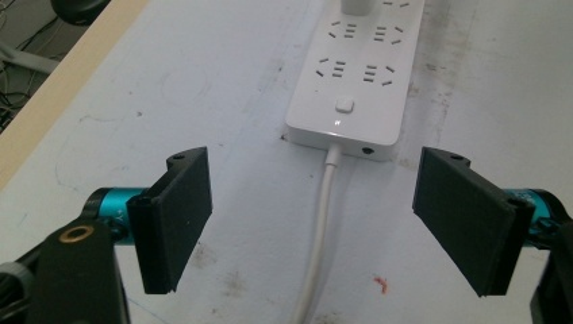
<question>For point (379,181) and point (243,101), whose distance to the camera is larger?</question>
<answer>point (243,101)</answer>
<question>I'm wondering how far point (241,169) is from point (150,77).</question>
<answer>15.9 cm</answer>
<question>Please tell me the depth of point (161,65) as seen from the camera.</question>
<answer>31.9 cm</answer>
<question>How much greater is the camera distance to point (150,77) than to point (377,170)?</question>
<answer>8.7 cm</answer>
